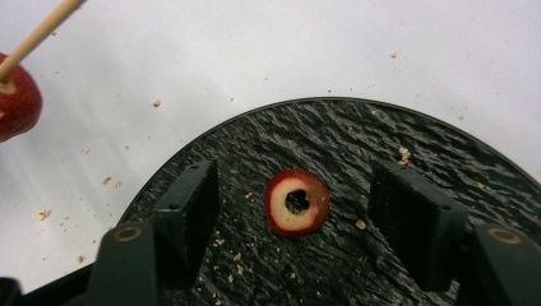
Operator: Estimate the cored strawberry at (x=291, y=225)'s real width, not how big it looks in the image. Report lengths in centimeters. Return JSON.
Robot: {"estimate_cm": 2.7}
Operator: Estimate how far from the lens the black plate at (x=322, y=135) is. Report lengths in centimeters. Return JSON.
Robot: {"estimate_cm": 13.2}
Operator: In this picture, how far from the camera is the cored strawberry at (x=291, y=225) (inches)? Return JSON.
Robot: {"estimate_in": 4.5}
